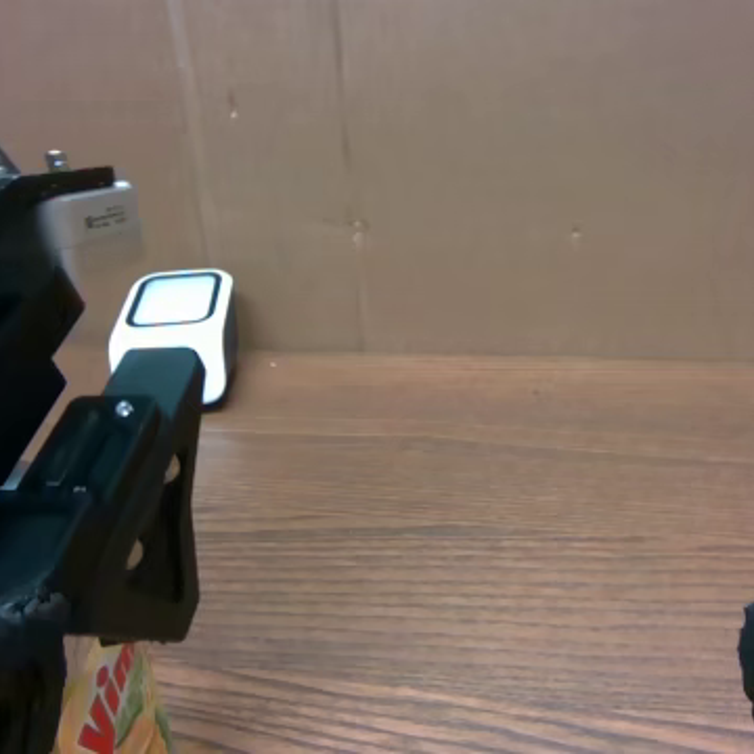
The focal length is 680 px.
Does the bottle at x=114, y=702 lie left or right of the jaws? left
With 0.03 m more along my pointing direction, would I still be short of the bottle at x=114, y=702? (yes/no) Yes.
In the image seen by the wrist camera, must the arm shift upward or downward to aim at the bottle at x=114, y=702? down
